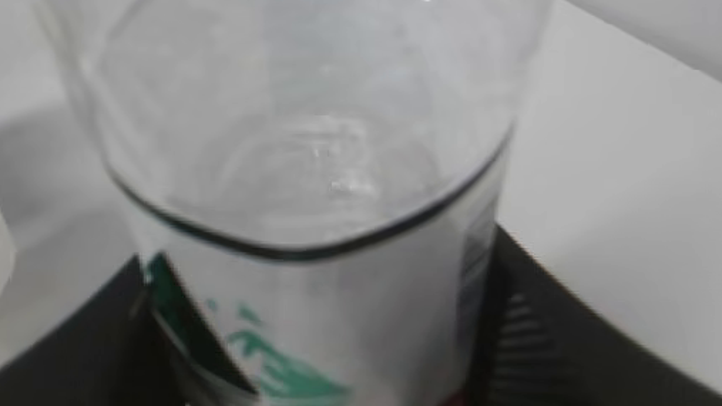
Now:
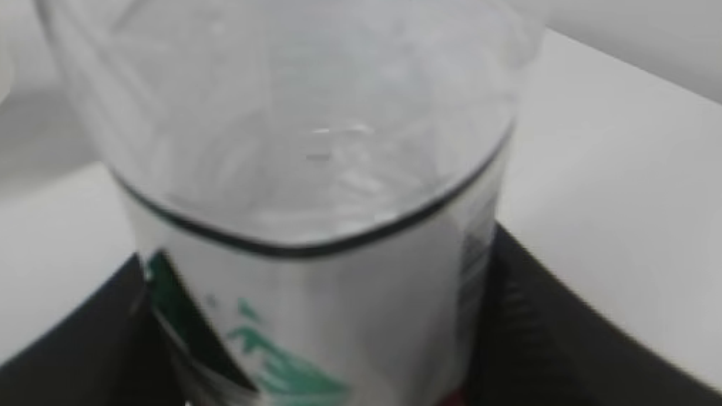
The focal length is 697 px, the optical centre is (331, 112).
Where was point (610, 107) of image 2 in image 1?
[684, 184]
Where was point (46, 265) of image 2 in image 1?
hidden
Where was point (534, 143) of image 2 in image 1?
[596, 226]
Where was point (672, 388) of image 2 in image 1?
on the gripper
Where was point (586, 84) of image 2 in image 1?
[659, 154]
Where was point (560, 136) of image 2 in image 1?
[625, 218]
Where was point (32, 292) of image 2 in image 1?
hidden
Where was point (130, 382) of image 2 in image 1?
on the gripper
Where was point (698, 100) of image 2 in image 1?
out of view
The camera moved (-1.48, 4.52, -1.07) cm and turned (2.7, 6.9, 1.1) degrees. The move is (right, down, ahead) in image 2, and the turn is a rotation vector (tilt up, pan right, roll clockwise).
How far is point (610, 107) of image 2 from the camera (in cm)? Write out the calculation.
Match in image 1: (684, 184)
Lens distortion: small
With the camera's turn undone = (684, 184) rotated by (-2.7, -6.9, -1.1) degrees = (587, 207)
Shift in y = 207 - 107 = 100 px
Pixels from centre = 207 - 112 = 95 px
Depth = (focal length * move down - pixels from centre * move ahead) / shift = (697 * 4.52 - 95 * (-1.07)) / 100 = (3150.44 - (-101.65)) / 100 = 3252.09 / 100 = 32.5 cm
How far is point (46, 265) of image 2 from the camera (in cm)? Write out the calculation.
Match in image 1: hidden, so can't triangulate
Depth by eye ~ 25.1 cm
